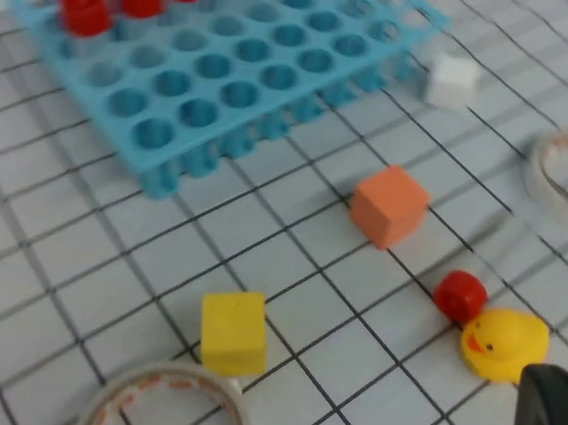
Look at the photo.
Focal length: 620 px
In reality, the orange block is 2 inches wide.
